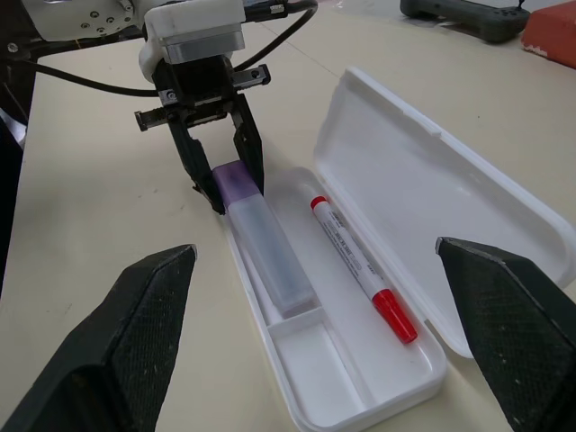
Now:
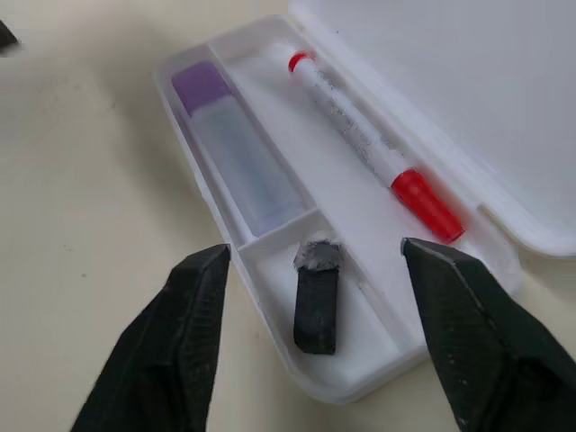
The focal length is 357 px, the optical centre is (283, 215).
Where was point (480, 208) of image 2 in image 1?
[426, 322]
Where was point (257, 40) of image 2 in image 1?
[292, 183]
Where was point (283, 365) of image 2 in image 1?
[288, 410]
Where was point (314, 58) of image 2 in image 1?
[329, 203]
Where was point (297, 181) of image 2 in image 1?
[309, 286]
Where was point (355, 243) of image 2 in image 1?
[344, 334]
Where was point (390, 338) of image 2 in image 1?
[361, 402]
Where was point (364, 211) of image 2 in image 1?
[352, 314]
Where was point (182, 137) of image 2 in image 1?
[233, 242]
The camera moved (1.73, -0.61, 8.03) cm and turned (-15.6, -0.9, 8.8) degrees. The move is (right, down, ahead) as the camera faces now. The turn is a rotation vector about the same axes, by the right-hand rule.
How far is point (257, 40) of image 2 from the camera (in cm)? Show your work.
Same point in image 1: (292, 183)
Lens distortion: small
Without the rotation = (292, 183) rotated by (15.6, 0.9, -8.8) degrees = (285, 79)
Shift in y = 79 - 40 = 39 px
Pixels from centre = 79 - 215 = -136 px
Depth = (focal length × move down - pixels from centre × move ahead) / shift = (357 × (-0.61) - (-136) × 8.03) / 39 = (-217.77 - (-1092.08)) / 39 = 874.31 / 39 = 22.4 cm
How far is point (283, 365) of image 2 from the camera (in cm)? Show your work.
Same point in image 1: (288, 410)
Lens distortion: small
Without the rotation = (288, 410) rotated by (15.6, 0.9, -8.8) degrees = (313, 295)
Shift in y = 295 - 365 = -70 px
Pixels from centre = 295 - 215 = 80 px
Depth = (focal length × move down - pixels from centre × move ahead) / shift = (357 × (-0.61) - 80 × 8.03) / (-70) = (-217.77 - 642.4) / (-70) = -860.17 / (-70) = 12.3 cm
